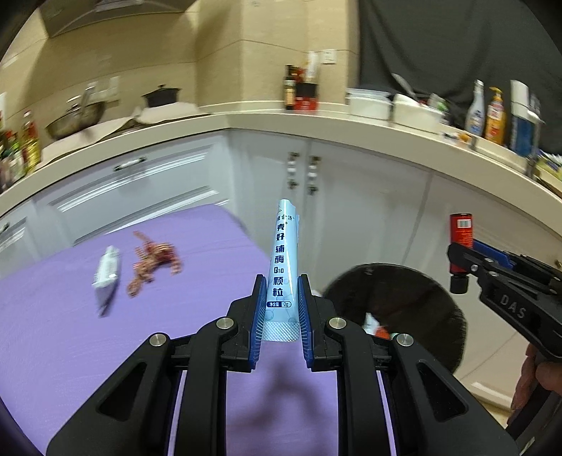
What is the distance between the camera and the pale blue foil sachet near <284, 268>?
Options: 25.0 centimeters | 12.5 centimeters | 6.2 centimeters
12.5 centimeters
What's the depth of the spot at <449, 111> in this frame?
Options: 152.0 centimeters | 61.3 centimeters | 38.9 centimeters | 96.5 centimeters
61.3 centimeters
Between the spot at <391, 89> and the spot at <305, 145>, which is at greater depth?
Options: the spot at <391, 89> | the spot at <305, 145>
the spot at <391, 89>
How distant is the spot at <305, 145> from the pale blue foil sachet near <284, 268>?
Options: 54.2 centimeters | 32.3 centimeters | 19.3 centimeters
54.2 centimeters
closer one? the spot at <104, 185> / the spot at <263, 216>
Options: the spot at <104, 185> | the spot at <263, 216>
the spot at <104, 185>
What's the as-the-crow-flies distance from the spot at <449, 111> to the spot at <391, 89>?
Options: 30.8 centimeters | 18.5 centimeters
30.8 centimeters
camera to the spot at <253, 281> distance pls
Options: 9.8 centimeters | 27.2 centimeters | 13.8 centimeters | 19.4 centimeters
27.2 centimeters
